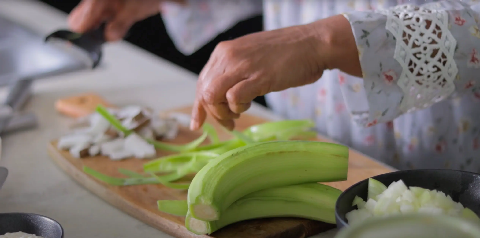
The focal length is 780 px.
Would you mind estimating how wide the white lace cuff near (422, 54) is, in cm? roughly 5.9 cm
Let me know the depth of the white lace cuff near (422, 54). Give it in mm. About 763 mm from the camera.
